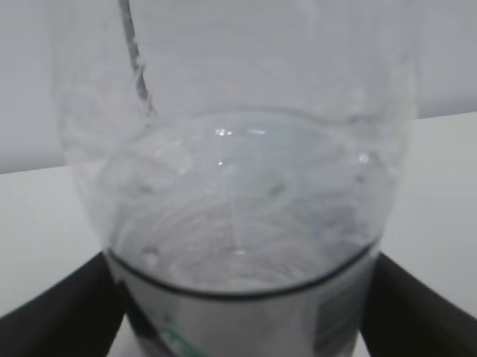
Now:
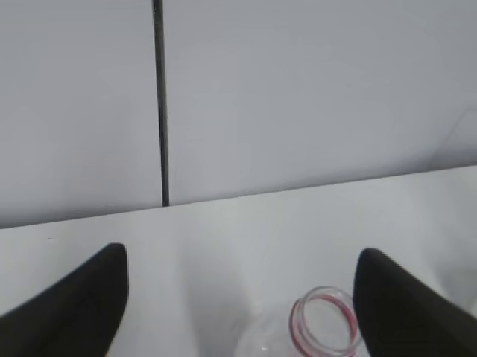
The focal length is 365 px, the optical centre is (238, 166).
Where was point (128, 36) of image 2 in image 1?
out of view
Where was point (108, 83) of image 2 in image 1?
out of view
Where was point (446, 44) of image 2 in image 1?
out of view
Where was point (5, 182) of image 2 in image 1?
out of view
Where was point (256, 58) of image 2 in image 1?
out of view
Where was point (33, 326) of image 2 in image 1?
on the gripper
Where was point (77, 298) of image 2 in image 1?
on the gripper
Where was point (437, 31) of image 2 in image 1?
out of view
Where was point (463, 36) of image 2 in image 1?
out of view
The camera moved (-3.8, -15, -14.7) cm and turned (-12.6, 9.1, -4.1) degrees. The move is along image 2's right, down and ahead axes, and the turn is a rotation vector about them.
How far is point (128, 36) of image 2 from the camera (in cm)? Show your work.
Same point in image 1: out of view, so can't triangulate
Depth by eye ~ 29.4 cm
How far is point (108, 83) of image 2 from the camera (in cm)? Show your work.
Same point in image 1: out of view, so can't triangulate
Depth by eye ~ 32.2 cm
